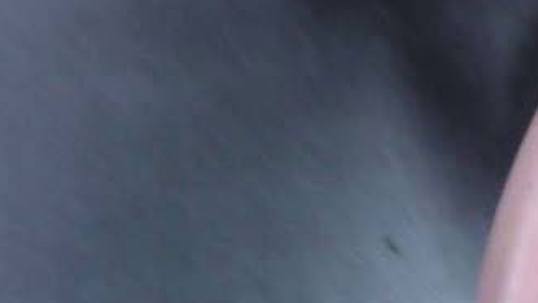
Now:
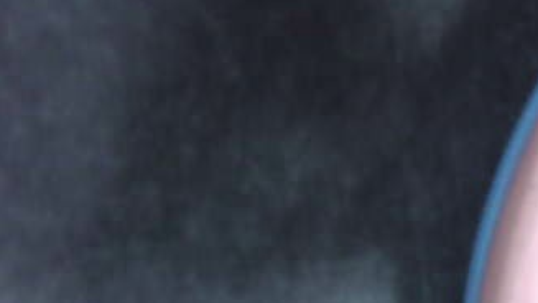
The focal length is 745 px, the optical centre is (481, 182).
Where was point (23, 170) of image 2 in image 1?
[403, 128]
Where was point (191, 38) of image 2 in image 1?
[455, 71]
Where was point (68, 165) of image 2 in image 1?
[417, 125]
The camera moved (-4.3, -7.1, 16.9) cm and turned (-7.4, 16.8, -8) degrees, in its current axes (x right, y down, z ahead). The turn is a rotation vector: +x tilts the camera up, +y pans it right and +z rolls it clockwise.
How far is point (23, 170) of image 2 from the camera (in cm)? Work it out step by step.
Same point in image 1: (403, 128)
Lens distortion: small
Without the rotation = (403, 128) rotated by (7.4, -16.8, 8) degrees = (181, -6)
Disparity in y = -6 - 170 = -176 px
Pixels from centre = -6 - 182 = -188 px
Depth = (focal length · move down - pixels from centre · move ahead) / disparity = (745 · (-7.1) - (-188) · 16.9) / (-176) = (-5289.5 - (-3177.2)) / (-176) = -2112.3 / (-176) = 12.0 cm
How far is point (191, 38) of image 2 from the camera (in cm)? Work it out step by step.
Same point in image 1: (455, 71)
Lens distortion: small
Without the rotation = (455, 71) rotated by (7.4, -16.8, 8) degrees = (248, -58)
Disparity in y = -58 - 38 = -96 px
Pixels from centre = -58 - 182 = -240 px
Depth = (focal length · move down - pixels from centre · move ahead) / disparity = (745 · (-7.1) - (-240) · 16.9) / (-96) = (-5289.5 - (-4056)) / (-96) = -1233.5 / (-96) = 12.8 cm
